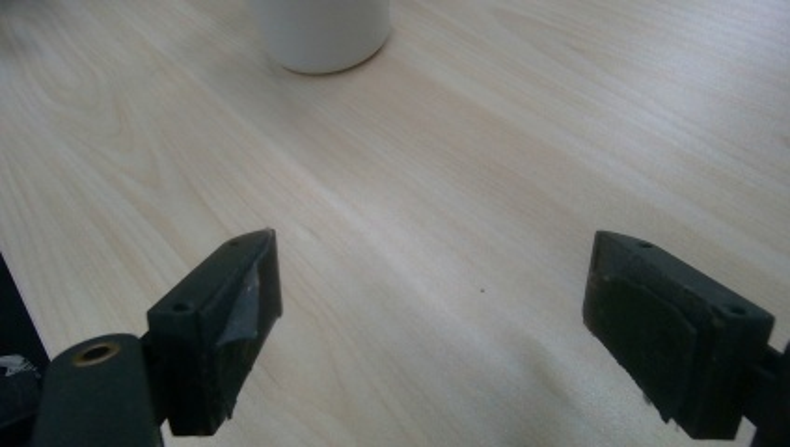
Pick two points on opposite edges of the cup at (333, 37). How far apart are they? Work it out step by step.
Actual size ≈ 6.4 cm
Edge pixels: (261, 37), (388, 37)
Size in the image = 388 − 261 = 127 px
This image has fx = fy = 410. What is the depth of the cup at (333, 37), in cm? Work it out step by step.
Depth = focal length × actual size / size in the image = 410 × 6.4 / 127 = 20.7 cm
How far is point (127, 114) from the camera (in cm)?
20.5
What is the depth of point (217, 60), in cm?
22.1
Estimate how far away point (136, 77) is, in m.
0.22
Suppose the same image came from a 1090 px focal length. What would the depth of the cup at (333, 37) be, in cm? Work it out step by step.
Depth = focal length × actual size / size in the image = 1090 × 6.4 / 127 = 54.9 cm
